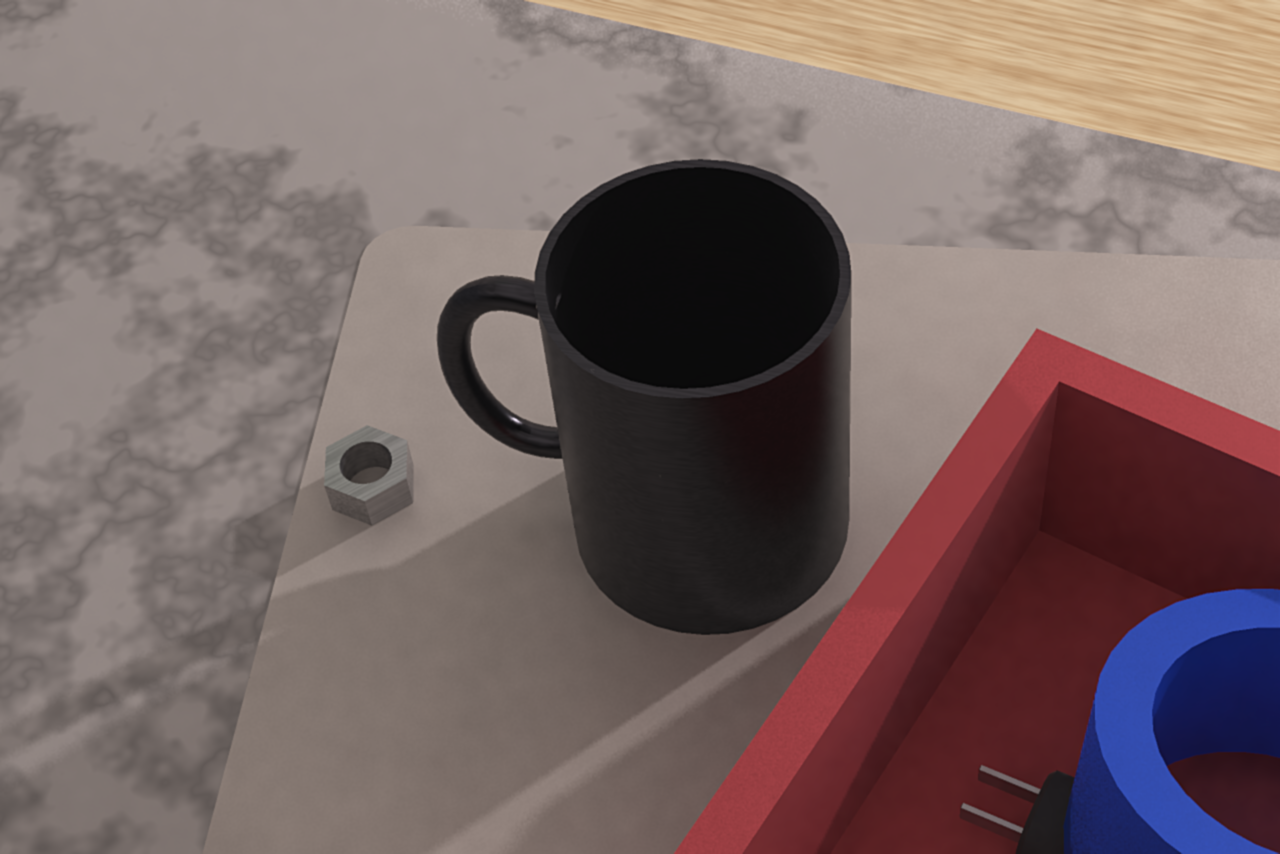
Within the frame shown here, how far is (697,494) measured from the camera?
1.875 feet

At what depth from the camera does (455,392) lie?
626mm

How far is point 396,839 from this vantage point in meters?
0.595

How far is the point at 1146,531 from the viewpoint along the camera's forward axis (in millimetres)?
608

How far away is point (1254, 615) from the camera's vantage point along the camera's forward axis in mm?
544

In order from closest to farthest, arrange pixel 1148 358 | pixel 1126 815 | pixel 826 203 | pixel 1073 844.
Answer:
1. pixel 1126 815
2. pixel 1073 844
3. pixel 1148 358
4. pixel 826 203

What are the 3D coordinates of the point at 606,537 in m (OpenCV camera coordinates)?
(-0.010, 0.032, 0.608)

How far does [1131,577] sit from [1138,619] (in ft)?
0.048

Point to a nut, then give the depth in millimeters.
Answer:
(360, 458), 670 millimeters

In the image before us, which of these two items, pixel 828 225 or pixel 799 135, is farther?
pixel 799 135

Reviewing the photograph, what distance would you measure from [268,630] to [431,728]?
6.3 centimetres

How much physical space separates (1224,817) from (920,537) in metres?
0.118

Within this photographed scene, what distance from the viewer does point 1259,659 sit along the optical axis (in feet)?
1.800

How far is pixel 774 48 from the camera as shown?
205.2cm

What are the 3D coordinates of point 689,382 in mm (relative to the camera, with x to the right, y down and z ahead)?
(15, -14, 663)

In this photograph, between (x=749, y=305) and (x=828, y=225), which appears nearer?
(x=828, y=225)

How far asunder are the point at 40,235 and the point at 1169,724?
1.402ft

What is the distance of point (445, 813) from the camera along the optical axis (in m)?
0.598
